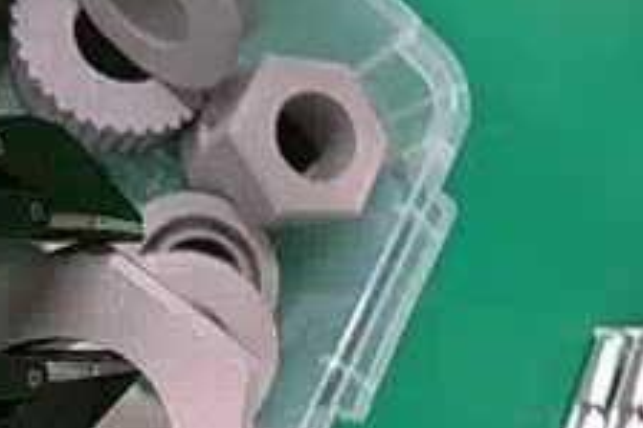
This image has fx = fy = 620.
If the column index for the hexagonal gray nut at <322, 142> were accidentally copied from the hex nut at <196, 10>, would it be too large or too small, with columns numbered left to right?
Too small

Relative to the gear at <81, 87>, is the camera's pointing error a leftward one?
No

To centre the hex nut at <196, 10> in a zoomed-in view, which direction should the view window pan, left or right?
Left

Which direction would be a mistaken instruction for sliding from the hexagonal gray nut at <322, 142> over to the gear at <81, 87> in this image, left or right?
Right

